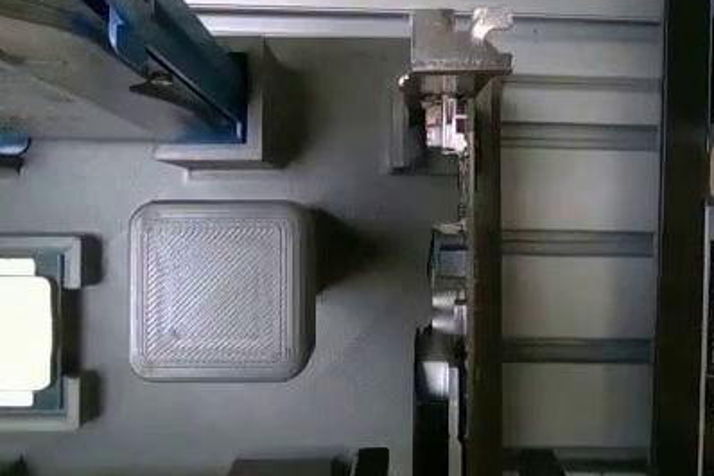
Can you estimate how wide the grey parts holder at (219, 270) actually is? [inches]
~1.1 inches
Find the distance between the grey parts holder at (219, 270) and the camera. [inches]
~4.3 inches
